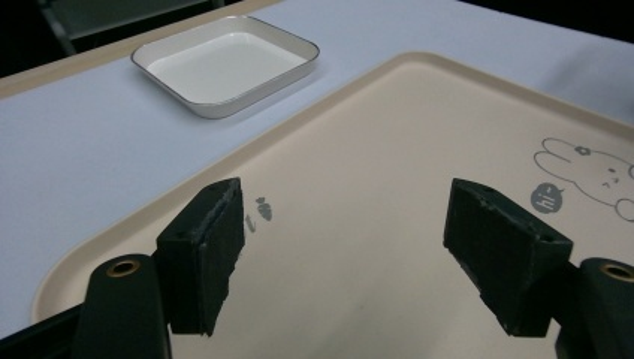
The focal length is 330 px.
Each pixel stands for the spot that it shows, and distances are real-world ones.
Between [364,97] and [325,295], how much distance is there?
19.6cm

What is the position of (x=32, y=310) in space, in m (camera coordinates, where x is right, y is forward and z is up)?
(-0.142, 0.161, -0.065)

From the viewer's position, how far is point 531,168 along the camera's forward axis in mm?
248

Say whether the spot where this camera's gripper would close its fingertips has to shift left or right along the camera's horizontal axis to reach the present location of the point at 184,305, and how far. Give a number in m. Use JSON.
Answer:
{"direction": "left", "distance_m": 0.038}

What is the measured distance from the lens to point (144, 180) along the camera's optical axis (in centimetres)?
24.3

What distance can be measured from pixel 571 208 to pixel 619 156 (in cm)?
8.4

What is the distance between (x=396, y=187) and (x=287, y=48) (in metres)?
0.231

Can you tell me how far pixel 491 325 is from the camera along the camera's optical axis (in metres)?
0.170

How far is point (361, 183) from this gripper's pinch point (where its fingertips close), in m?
0.125

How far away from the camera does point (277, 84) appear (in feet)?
1.037

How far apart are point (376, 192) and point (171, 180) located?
0.152 meters

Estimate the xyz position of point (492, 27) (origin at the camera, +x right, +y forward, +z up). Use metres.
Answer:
(0.234, 0.430, 0.203)

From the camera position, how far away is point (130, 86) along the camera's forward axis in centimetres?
32.7

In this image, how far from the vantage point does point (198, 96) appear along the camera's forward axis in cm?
31.6

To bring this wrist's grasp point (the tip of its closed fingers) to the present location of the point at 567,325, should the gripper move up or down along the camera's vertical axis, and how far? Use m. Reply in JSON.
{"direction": "down", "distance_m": 0.022}

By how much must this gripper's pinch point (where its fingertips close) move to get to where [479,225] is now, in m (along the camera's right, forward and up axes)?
(0.033, -0.028, -0.004)

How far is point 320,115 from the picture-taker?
0.286 meters

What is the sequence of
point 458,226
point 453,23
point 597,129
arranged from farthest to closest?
point 453,23 → point 597,129 → point 458,226

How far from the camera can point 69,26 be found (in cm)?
125.1

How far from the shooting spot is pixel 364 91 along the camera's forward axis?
0.316 metres

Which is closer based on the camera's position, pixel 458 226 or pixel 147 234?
pixel 458 226

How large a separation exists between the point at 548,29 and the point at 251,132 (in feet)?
1.384

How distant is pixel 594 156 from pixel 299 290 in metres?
0.255

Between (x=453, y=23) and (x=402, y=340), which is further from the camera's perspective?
(x=453, y=23)

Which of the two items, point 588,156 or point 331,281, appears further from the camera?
point 588,156

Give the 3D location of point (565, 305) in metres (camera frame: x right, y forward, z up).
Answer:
(0.052, 0.067, -0.026)

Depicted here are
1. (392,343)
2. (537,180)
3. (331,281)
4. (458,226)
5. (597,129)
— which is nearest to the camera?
(458,226)
